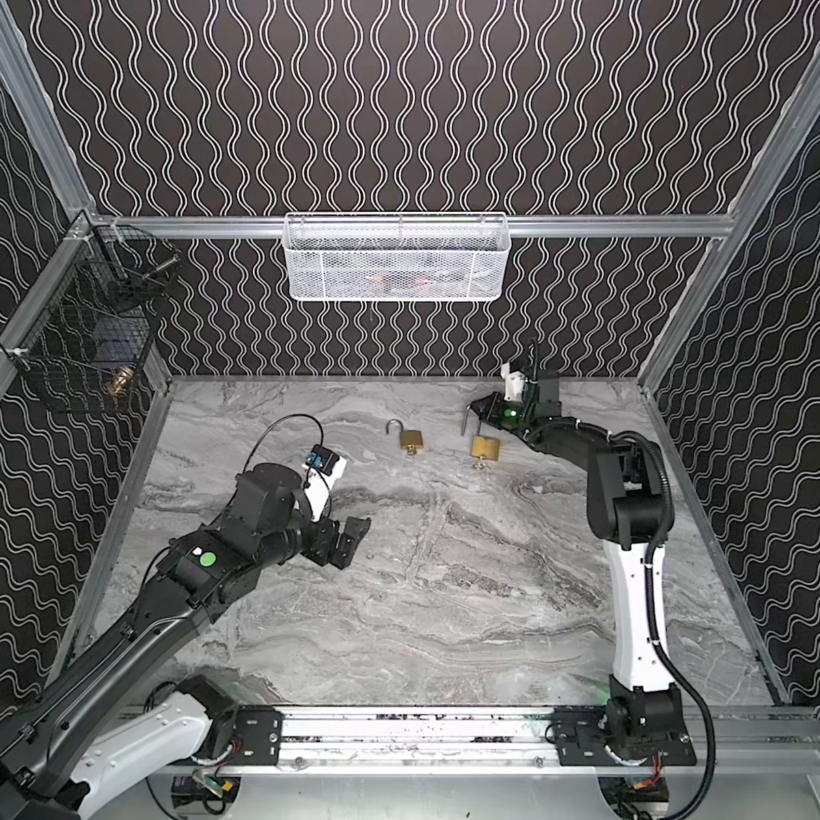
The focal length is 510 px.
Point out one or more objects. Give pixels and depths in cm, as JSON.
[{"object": "small brass padlock", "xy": [410, 441], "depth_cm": 111.0}]
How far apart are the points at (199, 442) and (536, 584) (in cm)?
74.9
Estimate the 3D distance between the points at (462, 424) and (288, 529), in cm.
60.6
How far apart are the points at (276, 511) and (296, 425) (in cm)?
59.3
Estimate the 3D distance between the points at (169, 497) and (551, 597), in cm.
75.3
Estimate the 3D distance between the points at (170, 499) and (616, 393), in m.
1.021
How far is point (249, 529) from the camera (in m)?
0.548
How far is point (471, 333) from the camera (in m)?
1.178
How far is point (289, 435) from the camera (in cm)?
112.0
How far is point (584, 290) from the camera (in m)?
1.090
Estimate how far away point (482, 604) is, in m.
0.893
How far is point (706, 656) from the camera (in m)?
0.835
